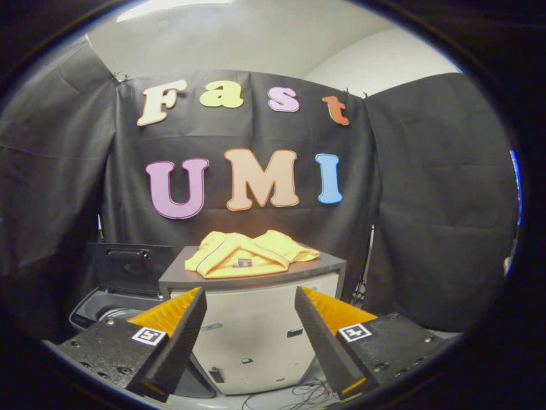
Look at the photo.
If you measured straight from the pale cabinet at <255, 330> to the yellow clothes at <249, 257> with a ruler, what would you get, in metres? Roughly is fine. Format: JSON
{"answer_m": 0.19}

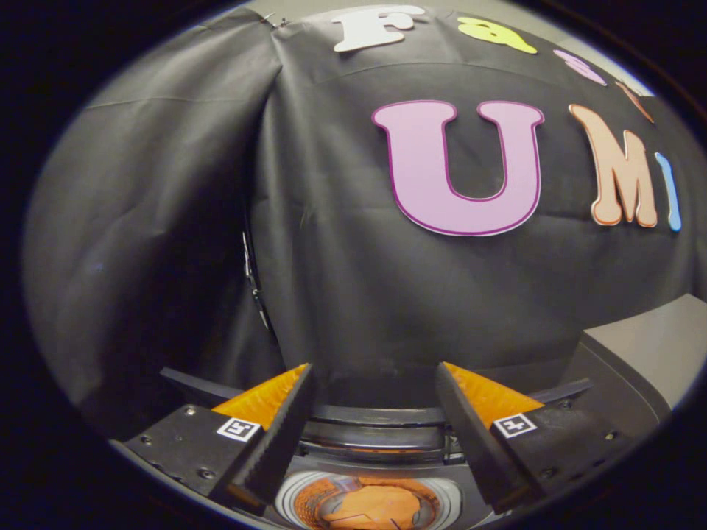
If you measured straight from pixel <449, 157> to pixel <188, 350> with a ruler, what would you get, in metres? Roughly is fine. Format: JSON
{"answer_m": 0.54}

